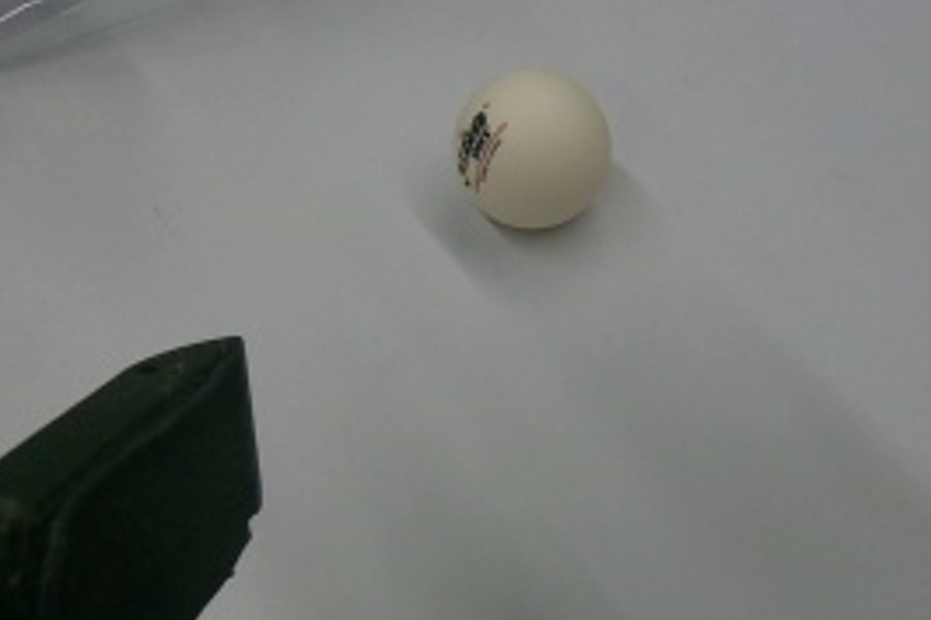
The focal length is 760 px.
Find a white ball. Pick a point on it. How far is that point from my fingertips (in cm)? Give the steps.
Where the fingertips would meet: at (618, 362), depth ≈ 11.2 cm
White ball: at (530, 148), depth ≈ 17.6 cm
Ahead = object depth - fingertip depth = 17.6 - 11.2 = 6.4 cm
Right of the fingertips ≈ -1.5 cm
Down from the fingertips ≈ -4.5 cm
Straight-line distance = sqrt(ahead^2 + right^2 + down^2) = sqrt(6.4^2 + (-1.5)^2 + (-4.5)^2) = 8.0 cm
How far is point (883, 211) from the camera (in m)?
0.216
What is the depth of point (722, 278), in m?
0.200
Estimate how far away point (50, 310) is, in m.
0.180
